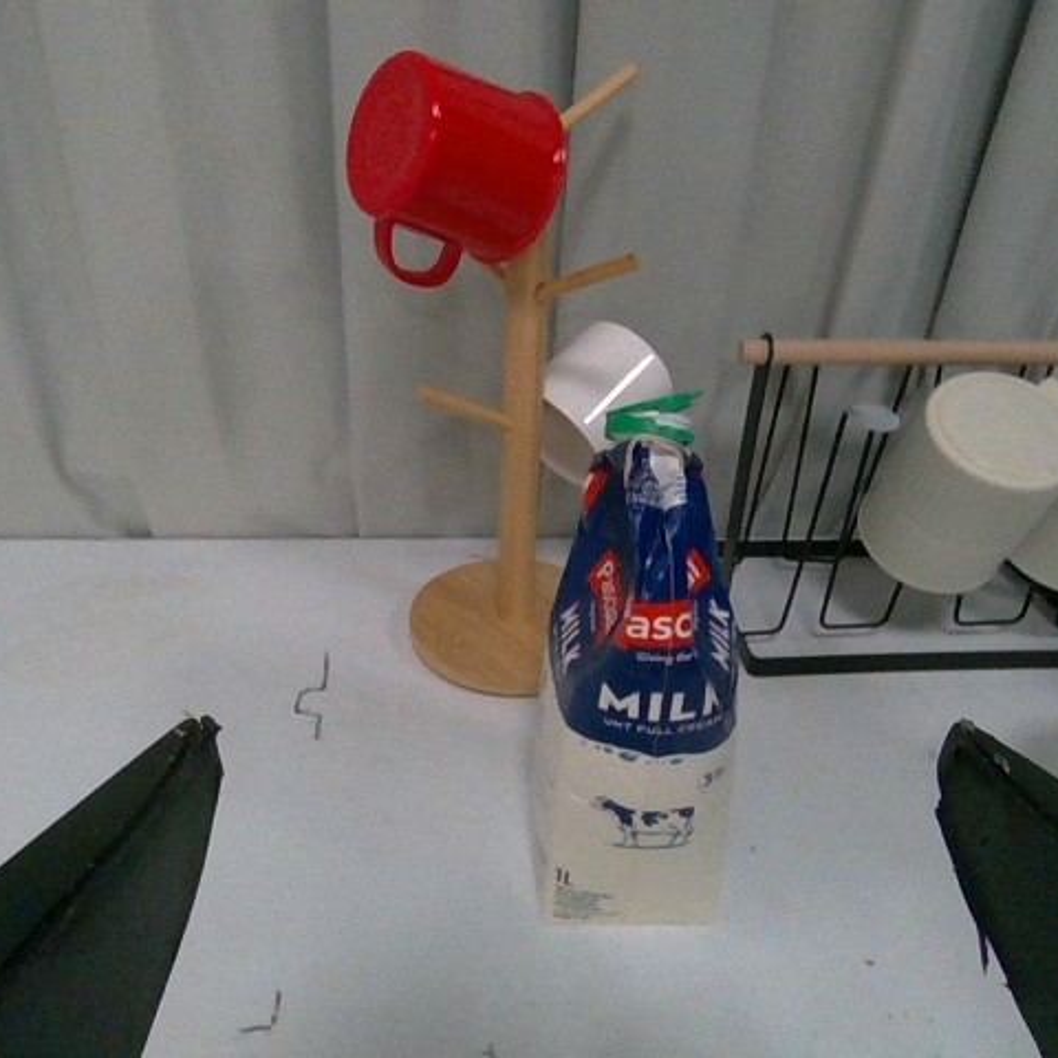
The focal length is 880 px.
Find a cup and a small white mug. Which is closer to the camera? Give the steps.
Cup: at (455, 155), depth: about 34.3 cm
Small white mug: at (990, 452), depth: about 41.6 cm
Depths: 34.3 < 41.6
Answer: cup
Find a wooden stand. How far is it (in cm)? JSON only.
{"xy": [479, 616], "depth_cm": 52.9}
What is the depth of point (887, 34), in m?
0.45
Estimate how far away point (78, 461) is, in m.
0.57
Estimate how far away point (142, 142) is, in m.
0.45
